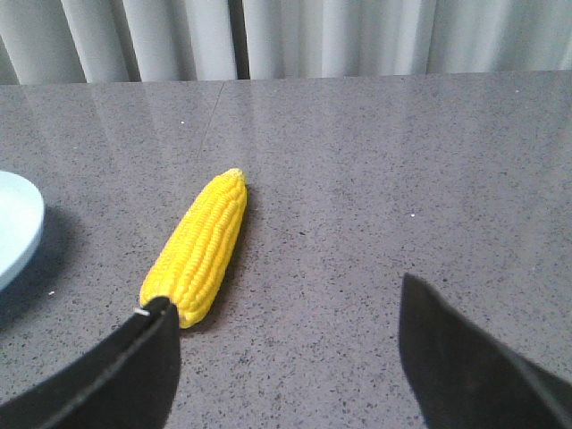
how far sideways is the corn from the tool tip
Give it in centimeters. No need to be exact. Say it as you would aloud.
seven centimetres left
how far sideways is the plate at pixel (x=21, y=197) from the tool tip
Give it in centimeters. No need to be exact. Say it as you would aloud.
twenty-five centimetres left
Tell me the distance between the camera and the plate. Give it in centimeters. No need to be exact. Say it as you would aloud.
forty-one centimetres
